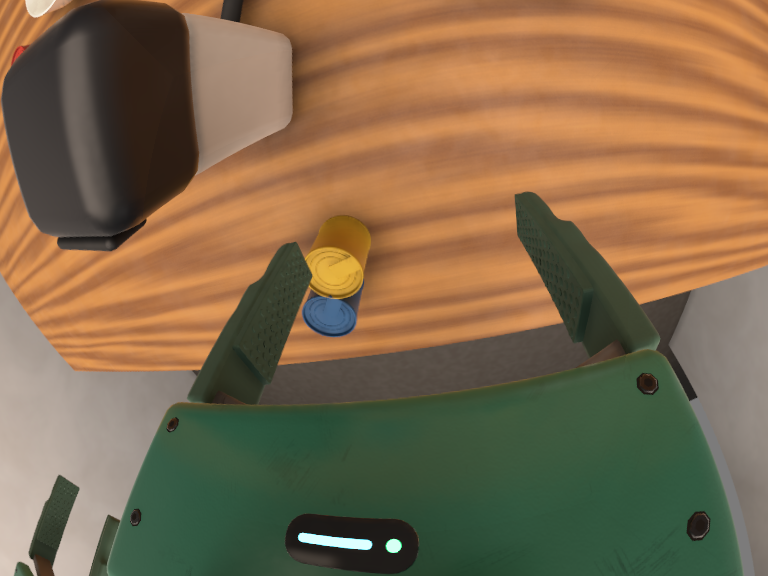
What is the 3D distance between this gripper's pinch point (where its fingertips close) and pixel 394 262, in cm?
16.7

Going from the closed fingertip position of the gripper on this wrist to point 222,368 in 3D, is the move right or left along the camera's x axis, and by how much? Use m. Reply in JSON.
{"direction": "left", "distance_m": 0.062}

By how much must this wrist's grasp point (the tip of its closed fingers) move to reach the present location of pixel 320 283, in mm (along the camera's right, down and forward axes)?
(-64, 20, 119)

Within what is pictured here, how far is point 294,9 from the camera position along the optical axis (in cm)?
16.8

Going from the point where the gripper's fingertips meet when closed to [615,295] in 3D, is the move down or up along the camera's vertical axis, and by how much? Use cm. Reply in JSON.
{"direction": "down", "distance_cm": 2.6}

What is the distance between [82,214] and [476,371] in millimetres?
1703

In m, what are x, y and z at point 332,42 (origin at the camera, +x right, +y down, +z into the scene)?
(-0.040, -0.190, 0.188)

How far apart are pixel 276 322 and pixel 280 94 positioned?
0.167 m

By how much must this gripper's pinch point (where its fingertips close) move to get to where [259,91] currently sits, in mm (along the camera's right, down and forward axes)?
(-86, -95, 9)

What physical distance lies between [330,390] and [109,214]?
1.852 meters

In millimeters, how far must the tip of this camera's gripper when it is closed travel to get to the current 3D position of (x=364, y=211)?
146

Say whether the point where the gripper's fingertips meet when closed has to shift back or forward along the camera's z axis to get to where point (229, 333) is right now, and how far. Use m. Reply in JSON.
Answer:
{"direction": "back", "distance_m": 0.044}

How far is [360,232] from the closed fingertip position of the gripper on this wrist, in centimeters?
13.5

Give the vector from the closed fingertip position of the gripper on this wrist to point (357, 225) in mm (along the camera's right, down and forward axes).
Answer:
(-34, -32, 133)

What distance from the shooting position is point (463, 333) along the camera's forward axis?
366 millimetres

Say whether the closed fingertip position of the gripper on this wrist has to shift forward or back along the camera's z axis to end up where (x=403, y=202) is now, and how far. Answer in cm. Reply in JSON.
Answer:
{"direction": "forward", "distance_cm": 12.7}

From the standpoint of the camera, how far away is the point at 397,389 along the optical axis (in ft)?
5.675

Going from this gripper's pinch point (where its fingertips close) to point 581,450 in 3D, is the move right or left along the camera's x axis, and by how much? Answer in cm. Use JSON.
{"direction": "right", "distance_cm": 1.7}

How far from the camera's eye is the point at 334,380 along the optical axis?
1.720 m

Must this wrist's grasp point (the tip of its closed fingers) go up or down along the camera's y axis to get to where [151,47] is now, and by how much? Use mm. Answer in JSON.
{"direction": "up", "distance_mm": 52}
